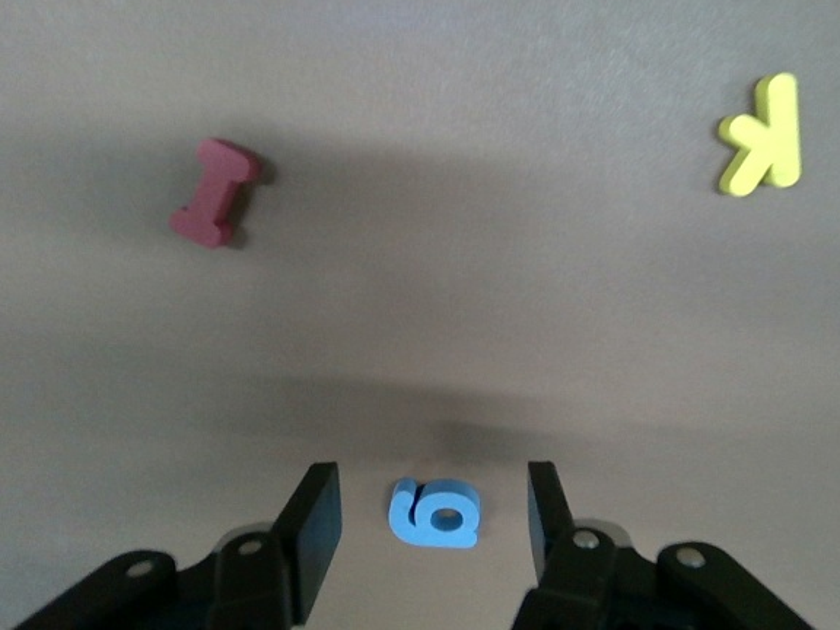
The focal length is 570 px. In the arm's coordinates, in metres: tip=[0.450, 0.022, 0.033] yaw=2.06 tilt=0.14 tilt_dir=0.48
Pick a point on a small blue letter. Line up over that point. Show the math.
Small blue letter: at (435, 514)
Where the gripper would land: (438, 427)
Offset right in the picture ≈ -0.002 m
Offset up in the picture ≈ -0.033 m
Picture right, in the arm's axes = (cos(yaw), sin(yaw)) = (cos(2.06), sin(2.06)) = (-0.470, 0.883)
Picture up, in the arm's axes = (-sin(yaw), cos(yaw)) = (-0.883, -0.470)
Move = offset right × picture right + offset up × picture up = -0.002 × (-0.470, 0.883) + (-0.033) × (-0.883, -0.470) = (0.030, 0.014) m
Goal = tip + move = (0.450, 0.022) + (0.030, 0.014) = (0.480, 0.036) m
Length of the move = √(0.030² + 0.014²) = 0.033 m
Already lined up (within 0.02 m)? 0.033 ≥ 0.02, so no
